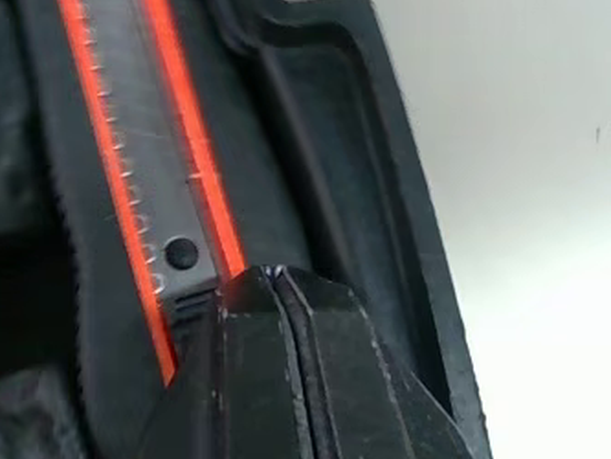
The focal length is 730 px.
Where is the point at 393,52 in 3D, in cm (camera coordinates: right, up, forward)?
(1.6, 3.3, 14.0)

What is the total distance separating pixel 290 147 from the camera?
110 millimetres

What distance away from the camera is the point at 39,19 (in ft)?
0.356

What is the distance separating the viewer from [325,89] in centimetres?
11.0

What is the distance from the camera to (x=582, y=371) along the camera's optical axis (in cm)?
12.6

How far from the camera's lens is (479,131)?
5.41 inches

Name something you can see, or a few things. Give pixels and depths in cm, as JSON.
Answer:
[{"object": "orange-black utility knife", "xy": [125, 125], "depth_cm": 10.6}]

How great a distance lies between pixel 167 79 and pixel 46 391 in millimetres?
49

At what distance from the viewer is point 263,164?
0.110 metres

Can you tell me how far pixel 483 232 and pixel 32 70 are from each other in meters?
0.080

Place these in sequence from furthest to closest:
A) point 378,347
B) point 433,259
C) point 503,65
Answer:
1. point 503,65
2. point 433,259
3. point 378,347

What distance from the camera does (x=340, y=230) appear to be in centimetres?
10.6

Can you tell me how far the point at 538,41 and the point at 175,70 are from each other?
0.073 meters

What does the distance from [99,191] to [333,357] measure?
0.153 ft

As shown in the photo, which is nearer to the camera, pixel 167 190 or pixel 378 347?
pixel 378 347

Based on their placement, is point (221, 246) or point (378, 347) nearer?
point (378, 347)

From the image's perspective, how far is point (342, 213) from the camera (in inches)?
4.18

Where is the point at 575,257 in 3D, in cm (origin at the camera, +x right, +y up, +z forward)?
(4.6, -0.5, 13.2)
